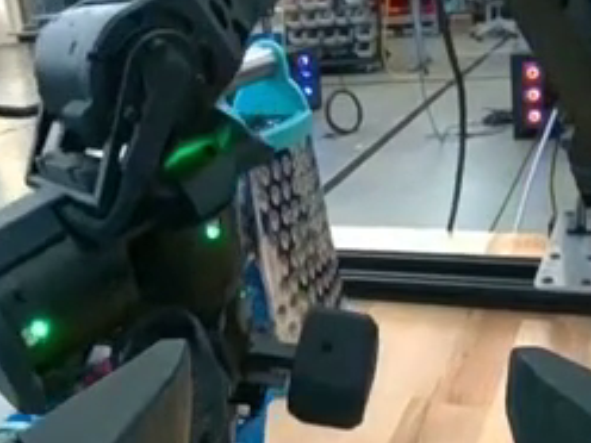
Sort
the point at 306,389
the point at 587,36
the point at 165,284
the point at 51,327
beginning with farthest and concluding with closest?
1. the point at 587,36
2. the point at 306,389
3. the point at 165,284
4. the point at 51,327

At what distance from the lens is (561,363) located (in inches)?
3.87

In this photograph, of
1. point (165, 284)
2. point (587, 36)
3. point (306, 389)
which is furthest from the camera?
point (587, 36)

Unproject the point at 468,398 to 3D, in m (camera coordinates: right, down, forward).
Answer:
(0.121, 0.125, 0.541)

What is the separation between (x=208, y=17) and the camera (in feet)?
1.034

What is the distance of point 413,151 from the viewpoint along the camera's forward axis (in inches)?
167.56

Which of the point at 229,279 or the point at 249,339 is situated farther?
the point at 249,339

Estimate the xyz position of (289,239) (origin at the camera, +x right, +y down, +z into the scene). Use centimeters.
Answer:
(-0.5, 1.4, 58.7)

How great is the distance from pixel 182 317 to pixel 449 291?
0.383 m

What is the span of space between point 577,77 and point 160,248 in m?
0.333

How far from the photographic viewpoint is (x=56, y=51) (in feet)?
1.039

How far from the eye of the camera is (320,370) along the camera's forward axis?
394 mm

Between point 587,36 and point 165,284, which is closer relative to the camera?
point 165,284

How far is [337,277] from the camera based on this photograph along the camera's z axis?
0.644m

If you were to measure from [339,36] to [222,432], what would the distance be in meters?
5.383

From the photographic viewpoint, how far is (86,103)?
300 millimetres

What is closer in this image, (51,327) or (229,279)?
(51,327)

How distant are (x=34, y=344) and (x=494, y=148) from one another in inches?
157.62

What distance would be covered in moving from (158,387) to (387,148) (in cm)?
433.0

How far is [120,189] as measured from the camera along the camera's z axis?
0.987ft

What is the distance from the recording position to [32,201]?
1.029ft

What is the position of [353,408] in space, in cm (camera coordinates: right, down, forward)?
(2.9, 9.5, 38.9)

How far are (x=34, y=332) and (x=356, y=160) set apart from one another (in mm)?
3799
